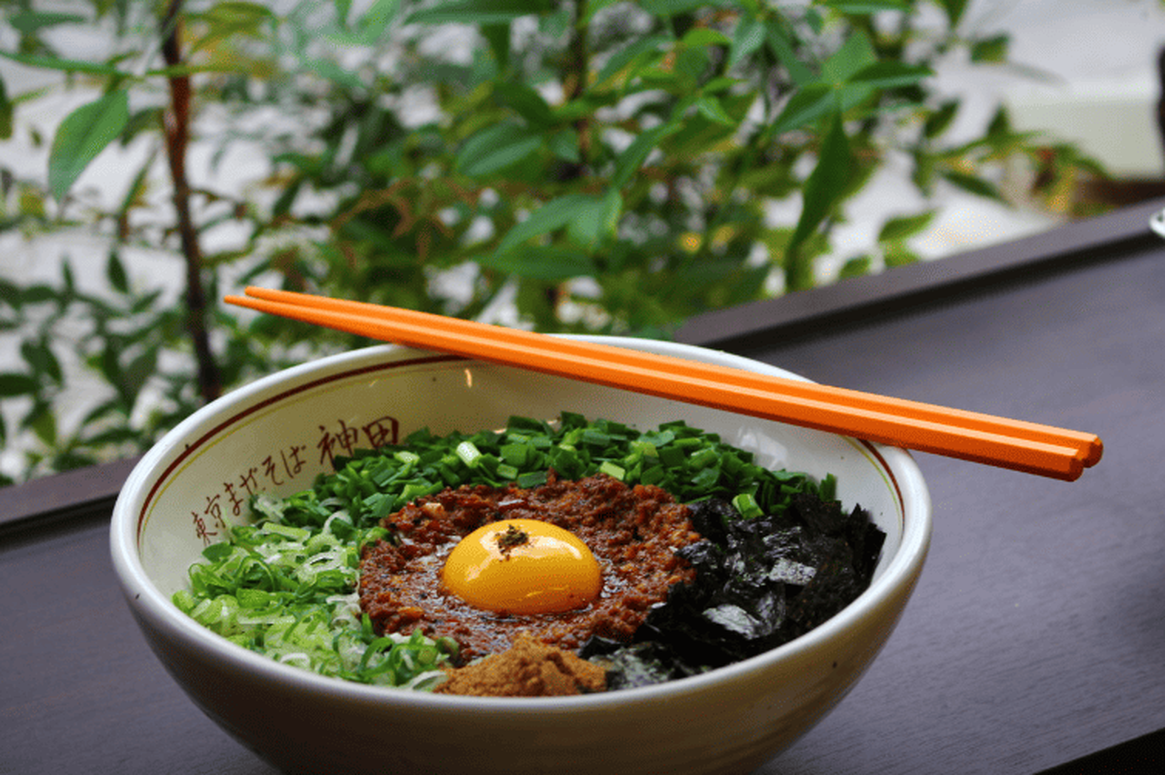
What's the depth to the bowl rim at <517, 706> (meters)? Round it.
0.32 meters
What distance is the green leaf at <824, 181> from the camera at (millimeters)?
515 millimeters
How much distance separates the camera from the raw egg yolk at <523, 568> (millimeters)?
401 millimeters
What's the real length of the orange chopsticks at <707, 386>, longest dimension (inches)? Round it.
9 inches
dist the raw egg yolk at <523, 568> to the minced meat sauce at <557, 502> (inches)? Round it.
2 inches
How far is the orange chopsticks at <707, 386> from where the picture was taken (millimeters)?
427 millimeters
